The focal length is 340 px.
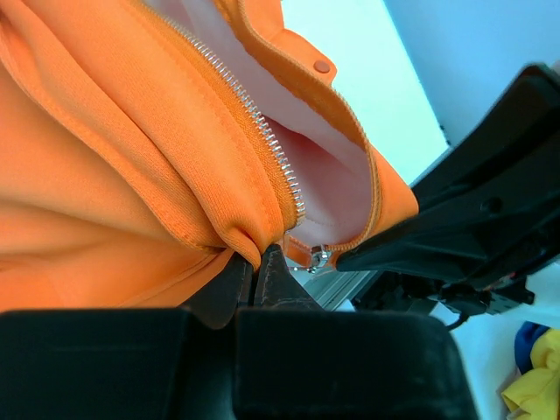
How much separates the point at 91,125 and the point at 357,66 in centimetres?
44.5

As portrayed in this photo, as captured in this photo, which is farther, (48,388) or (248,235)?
(248,235)

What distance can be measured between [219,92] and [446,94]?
581mm

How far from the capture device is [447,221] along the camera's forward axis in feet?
0.531

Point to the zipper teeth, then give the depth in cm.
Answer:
(262, 131), 12.7 cm

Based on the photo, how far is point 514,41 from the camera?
1.587ft

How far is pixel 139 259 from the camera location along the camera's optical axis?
0.462 feet

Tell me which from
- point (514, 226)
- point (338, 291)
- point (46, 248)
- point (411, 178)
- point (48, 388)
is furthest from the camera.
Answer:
point (411, 178)

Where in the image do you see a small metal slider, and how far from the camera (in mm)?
(319, 256), 178 mm

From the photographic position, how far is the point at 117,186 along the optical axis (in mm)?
122

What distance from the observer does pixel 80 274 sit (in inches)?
5.75

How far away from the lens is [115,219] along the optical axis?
124mm

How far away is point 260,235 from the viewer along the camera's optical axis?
0.120 meters

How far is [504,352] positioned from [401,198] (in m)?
0.618

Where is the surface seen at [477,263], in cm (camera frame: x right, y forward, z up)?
(11.2, 18.8, -2.8)

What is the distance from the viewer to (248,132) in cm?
12.4

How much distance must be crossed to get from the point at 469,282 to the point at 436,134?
429 mm

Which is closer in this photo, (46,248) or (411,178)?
(46,248)

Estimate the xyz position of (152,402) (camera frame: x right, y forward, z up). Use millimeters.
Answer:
(-11, 31, -18)
